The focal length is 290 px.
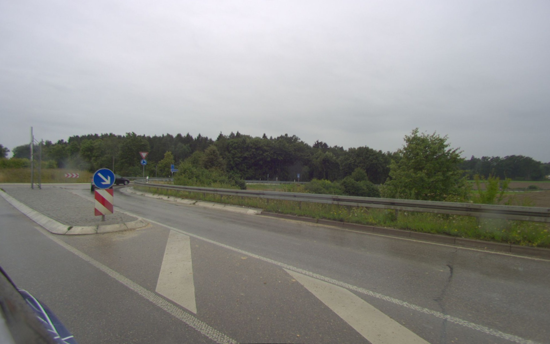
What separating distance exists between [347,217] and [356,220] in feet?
1.11

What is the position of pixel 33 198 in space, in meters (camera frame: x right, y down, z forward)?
(-14.54, 1.61, 17.50)

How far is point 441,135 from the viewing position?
1278 centimetres

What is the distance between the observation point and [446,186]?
12.5 meters

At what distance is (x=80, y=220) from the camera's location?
8804 mm

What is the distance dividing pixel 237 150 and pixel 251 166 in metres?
5.60

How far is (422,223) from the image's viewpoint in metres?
7.83

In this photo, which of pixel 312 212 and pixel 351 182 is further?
pixel 351 182

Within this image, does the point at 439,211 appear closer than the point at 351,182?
Yes

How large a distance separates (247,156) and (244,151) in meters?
2.12

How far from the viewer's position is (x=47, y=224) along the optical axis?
8.73 metres

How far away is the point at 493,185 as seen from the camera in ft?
28.7

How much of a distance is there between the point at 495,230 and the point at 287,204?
23.8ft

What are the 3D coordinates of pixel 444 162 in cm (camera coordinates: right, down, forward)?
(739, -37, 1217)

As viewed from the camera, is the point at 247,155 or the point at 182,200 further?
the point at 247,155

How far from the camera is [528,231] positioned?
248 inches

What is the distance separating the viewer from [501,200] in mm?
8790

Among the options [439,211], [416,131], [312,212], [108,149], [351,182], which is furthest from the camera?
[108,149]

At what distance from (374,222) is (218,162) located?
3814 centimetres

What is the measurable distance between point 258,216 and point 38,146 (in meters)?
22.8

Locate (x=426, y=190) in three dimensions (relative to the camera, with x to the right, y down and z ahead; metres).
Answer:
(6.55, 0.80, 12.02)

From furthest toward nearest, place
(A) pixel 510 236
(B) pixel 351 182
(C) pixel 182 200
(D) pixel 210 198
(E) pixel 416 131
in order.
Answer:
(B) pixel 351 182
(C) pixel 182 200
(D) pixel 210 198
(E) pixel 416 131
(A) pixel 510 236

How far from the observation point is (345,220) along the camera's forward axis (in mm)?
8972
